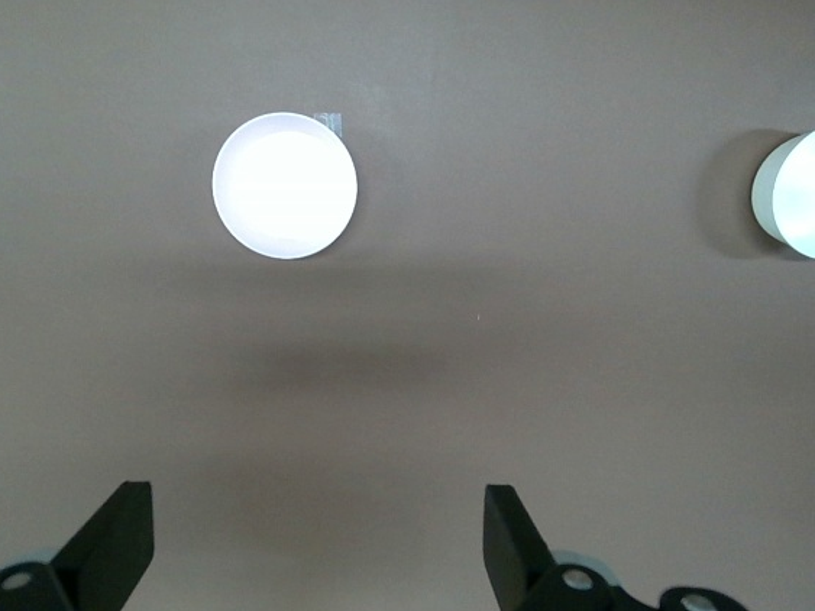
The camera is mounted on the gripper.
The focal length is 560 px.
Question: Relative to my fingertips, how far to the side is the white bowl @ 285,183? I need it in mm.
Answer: 53 millimetres left, more or less.

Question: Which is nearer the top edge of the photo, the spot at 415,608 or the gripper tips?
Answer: The gripper tips are nearer the top of the photo than the spot at 415,608.

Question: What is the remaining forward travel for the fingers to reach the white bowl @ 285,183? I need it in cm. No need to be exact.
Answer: Something like 35 centimetres.

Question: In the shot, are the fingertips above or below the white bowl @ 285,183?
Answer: In the shot, the fingertips are below the white bowl @ 285,183.

